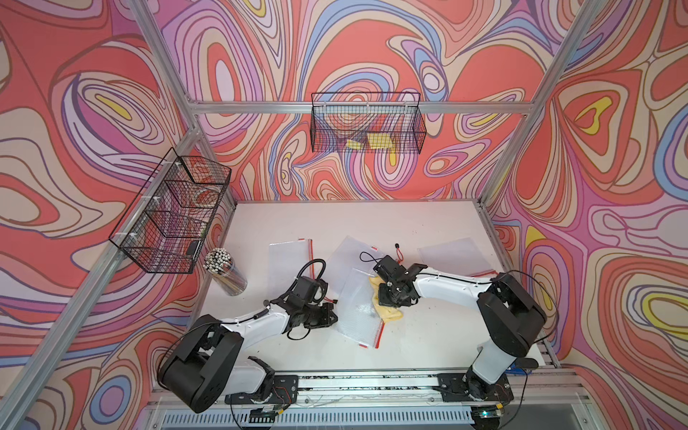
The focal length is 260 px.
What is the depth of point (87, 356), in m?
0.565
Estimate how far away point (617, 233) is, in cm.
64.5
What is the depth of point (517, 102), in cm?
91.4
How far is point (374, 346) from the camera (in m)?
0.823
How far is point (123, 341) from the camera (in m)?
0.660
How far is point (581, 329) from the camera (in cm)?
75.2
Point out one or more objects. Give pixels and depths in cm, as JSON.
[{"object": "small yellow sticky note", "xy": [355, 144], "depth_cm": 83.9}, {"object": "yellow sticky note pad", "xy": [377, 139], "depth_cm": 91.5}]
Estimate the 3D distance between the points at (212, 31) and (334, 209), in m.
0.760
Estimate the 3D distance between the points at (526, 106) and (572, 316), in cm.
69.9
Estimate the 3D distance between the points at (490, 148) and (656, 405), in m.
0.870
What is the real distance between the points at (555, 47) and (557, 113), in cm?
18.9
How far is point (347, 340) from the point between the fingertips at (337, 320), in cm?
6.8
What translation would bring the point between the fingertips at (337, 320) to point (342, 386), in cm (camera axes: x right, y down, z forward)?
1.8, 15.5, -10.3
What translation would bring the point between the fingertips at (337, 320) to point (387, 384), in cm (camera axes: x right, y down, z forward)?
15.1, 15.1, -9.9
